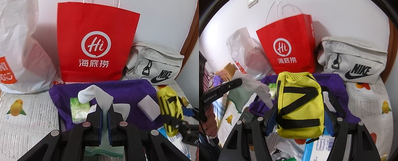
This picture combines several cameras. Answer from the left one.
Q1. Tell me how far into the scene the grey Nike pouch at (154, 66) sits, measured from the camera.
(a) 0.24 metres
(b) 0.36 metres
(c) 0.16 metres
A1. (b)

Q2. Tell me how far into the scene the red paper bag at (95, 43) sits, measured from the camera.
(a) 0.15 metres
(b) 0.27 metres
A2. (b)

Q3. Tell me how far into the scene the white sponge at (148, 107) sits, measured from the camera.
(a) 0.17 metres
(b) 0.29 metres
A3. (b)

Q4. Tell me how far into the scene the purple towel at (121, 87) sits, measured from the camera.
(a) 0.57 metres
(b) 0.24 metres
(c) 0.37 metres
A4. (c)

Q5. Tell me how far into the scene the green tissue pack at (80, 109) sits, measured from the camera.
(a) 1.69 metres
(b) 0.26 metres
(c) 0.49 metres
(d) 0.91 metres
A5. (b)

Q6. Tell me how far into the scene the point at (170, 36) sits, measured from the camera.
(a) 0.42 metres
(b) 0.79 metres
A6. (a)

